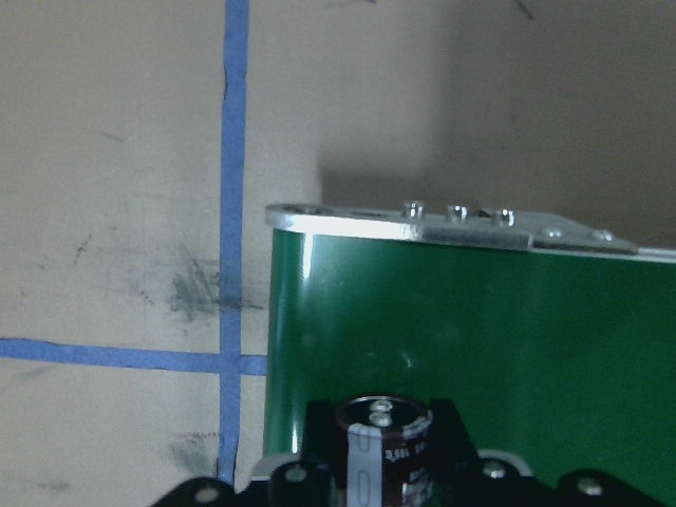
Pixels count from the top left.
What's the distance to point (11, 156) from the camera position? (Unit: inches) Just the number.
8.7
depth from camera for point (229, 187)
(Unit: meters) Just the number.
0.220
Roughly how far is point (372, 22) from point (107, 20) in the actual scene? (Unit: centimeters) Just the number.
11.3
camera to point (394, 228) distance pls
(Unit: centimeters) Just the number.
14.9
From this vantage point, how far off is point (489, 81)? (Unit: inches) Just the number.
8.1
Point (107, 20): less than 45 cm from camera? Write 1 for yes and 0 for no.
1
